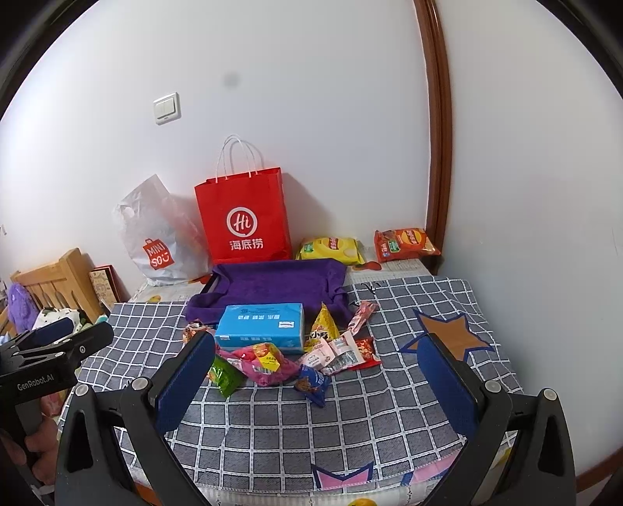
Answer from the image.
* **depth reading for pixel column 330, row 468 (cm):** 23
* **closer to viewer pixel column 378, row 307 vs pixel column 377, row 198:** pixel column 378, row 307
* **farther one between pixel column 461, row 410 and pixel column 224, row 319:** pixel column 224, row 319
